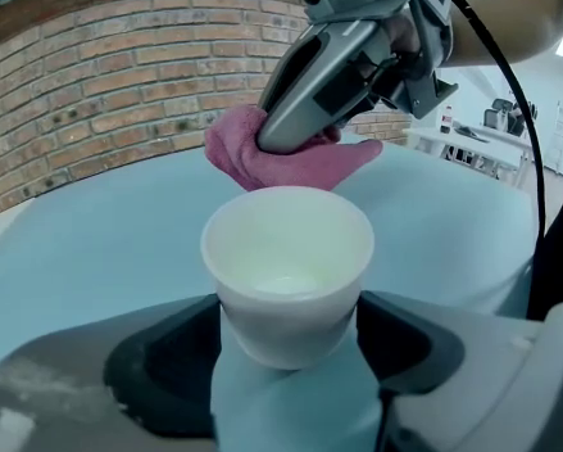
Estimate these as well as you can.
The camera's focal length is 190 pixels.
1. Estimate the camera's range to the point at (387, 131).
The depth is 102.0 cm.
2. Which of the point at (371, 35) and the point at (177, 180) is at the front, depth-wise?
The point at (371, 35).
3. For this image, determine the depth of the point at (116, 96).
Roughly 37.8 cm.
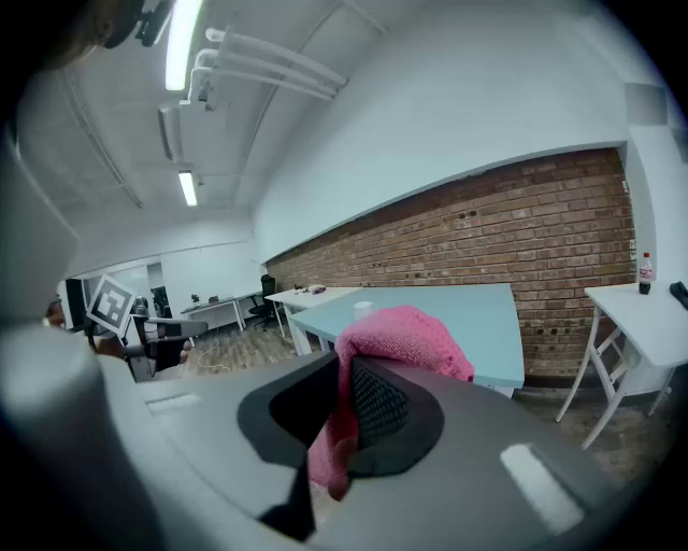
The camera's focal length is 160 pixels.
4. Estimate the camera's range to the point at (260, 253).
The depth is 388.8 cm.
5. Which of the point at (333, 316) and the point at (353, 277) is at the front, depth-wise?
The point at (333, 316).
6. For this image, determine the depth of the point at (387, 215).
Roughly 122.6 cm.
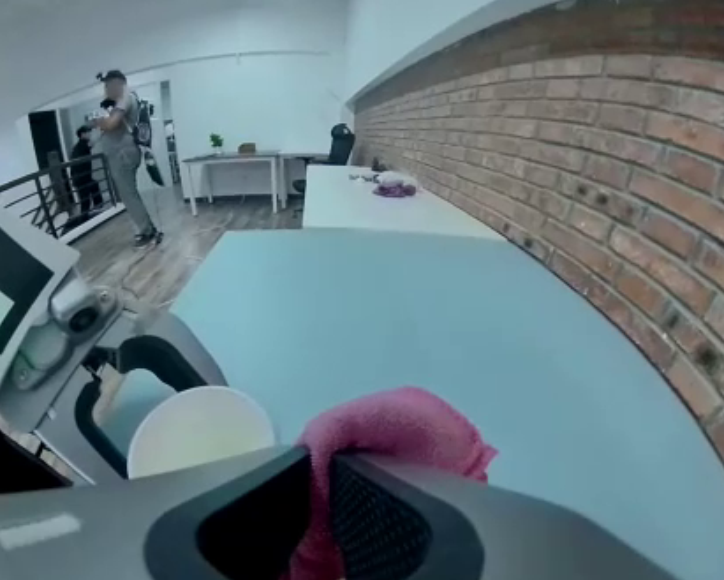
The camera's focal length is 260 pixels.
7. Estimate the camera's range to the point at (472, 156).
The depth is 92.0 cm.
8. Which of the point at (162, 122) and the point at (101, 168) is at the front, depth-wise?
The point at (101, 168).
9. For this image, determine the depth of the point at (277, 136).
Roughly 349.3 cm.
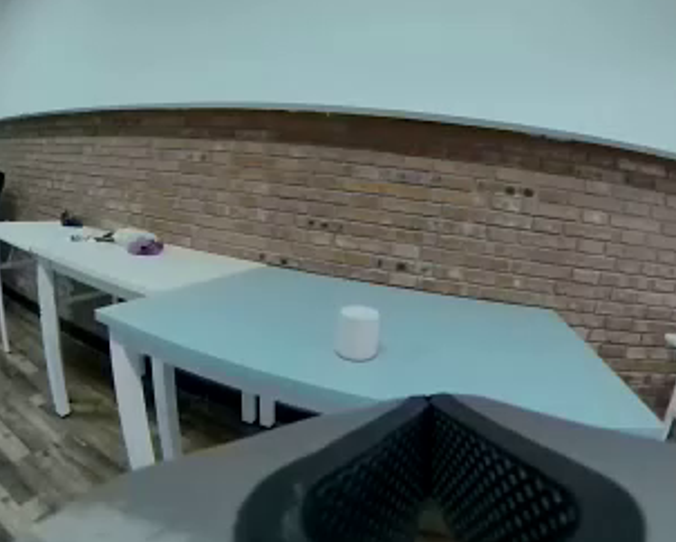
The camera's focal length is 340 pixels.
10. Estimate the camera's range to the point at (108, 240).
The depth is 146.1 cm.
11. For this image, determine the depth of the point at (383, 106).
Roughly 108.3 cm.
